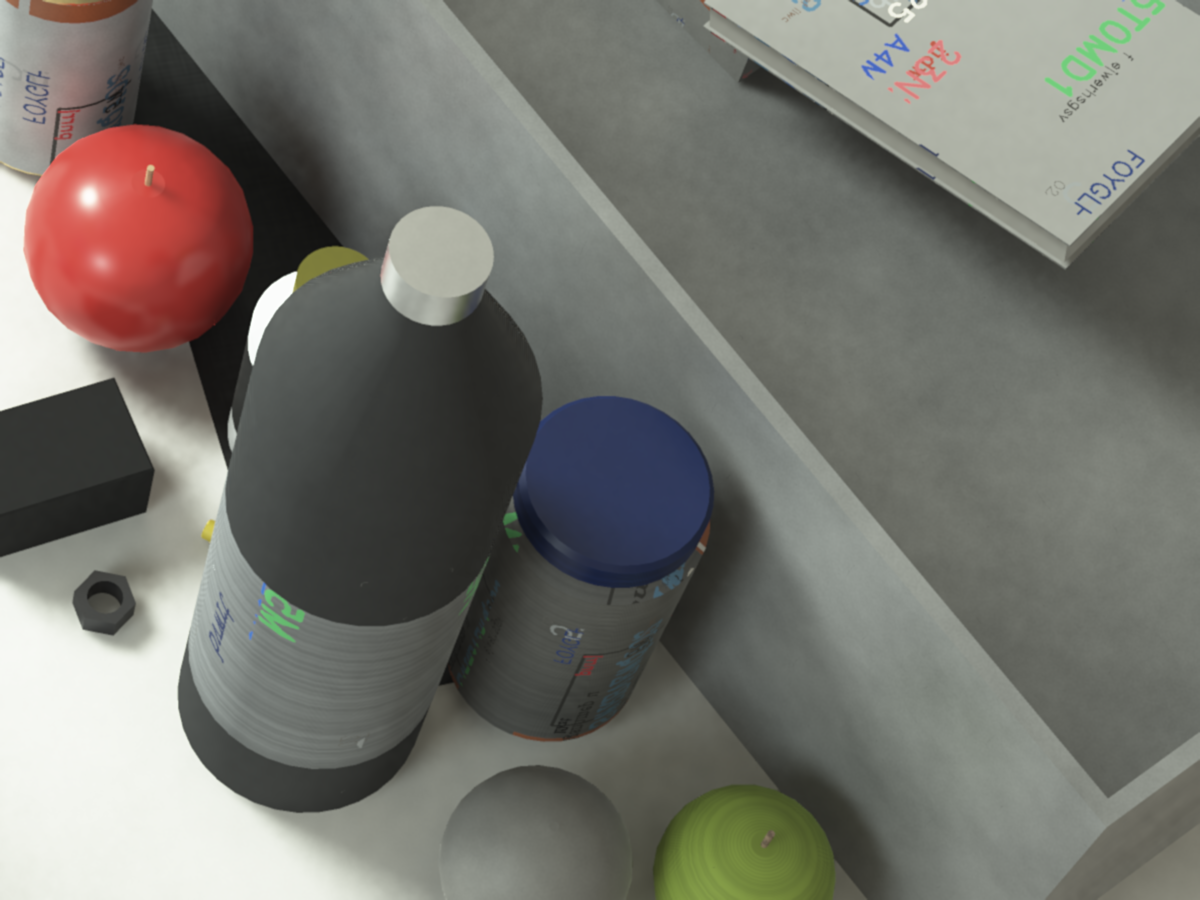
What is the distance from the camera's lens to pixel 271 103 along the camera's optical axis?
1.363 m

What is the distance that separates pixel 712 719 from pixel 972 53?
279 millimetres

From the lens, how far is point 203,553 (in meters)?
1.302

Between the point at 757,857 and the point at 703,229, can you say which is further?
the point at 703,229

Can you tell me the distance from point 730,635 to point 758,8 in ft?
0.867

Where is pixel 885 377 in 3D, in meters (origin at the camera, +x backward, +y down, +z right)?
(-1.393, -0.028, 0.111)

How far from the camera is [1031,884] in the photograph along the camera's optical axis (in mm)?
1188

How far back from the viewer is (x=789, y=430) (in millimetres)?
1176

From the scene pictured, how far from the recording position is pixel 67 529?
128.8 centimetres

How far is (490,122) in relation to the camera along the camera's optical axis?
1.229 metres

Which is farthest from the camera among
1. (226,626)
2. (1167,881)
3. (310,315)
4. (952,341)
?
(952,341)

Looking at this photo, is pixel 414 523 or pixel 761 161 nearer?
pixel 414 523

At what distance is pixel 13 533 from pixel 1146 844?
415 millimetres

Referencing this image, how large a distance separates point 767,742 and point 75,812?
0.248 meters

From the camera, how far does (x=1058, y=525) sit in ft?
4.518

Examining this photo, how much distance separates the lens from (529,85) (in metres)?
1.424

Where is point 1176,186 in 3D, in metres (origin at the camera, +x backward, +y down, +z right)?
(-1.465, -0.107, 0.235)

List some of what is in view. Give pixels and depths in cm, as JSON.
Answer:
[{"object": "ball", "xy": [535, 840], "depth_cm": 120.4}, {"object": "jar", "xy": [584, 569], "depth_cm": 117.5}]
